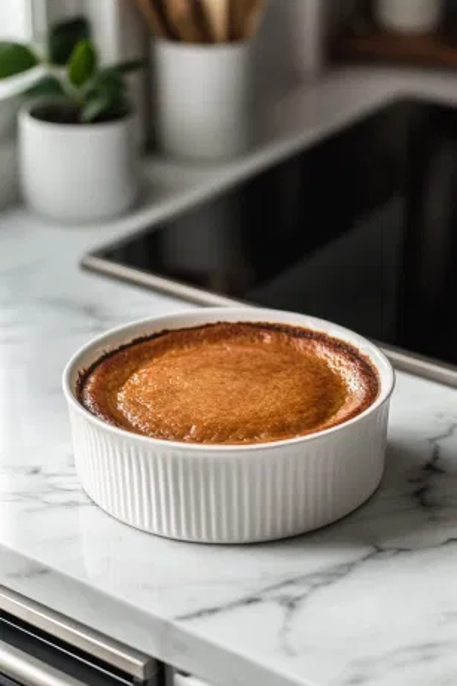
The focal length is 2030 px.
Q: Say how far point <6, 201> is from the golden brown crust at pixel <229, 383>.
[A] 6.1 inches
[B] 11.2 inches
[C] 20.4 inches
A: [C]
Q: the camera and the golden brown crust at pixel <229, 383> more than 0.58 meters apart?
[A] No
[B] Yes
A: [B]
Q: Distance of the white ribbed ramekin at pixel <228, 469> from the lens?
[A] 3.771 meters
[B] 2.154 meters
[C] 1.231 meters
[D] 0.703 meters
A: [C]
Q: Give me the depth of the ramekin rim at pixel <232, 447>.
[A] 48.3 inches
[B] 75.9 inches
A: [A]
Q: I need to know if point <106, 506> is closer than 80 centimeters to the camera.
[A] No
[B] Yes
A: [A]
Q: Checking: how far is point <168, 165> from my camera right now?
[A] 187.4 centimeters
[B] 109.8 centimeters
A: [A]
